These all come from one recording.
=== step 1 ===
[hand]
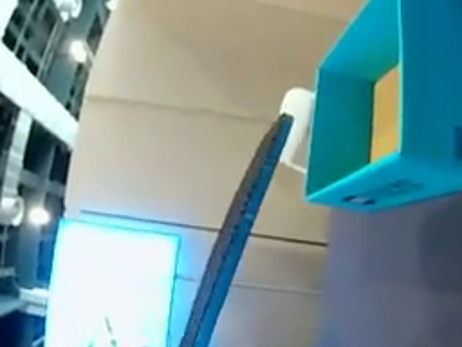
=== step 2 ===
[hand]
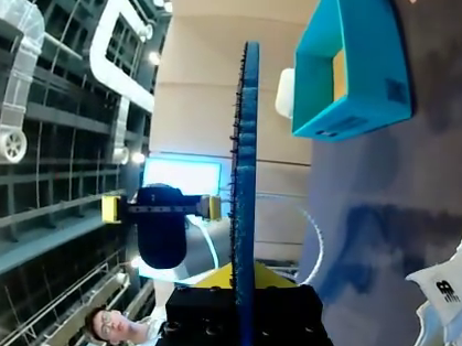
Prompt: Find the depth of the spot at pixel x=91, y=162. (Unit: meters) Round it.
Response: Somewhere near 5.3 m.

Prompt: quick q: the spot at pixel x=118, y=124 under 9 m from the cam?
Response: Yes

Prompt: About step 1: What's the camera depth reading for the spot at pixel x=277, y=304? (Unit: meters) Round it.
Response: Depth: 2.0 m.

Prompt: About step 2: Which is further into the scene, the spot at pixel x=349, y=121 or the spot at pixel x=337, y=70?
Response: My answer is the spot at pixel x=337, y=70.

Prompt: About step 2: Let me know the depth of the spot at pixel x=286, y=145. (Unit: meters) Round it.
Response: Roughly 2.0 m from the viewpoint.

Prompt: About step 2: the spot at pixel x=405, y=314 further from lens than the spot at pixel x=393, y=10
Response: No

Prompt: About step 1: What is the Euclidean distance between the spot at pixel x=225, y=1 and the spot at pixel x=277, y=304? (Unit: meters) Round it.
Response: Looks like 1.9 m.

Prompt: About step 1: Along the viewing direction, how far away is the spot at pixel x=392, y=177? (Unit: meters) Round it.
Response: Looks like 0.5 m.

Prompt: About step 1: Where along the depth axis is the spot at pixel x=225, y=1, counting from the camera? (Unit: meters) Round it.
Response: 2.2 m or so.

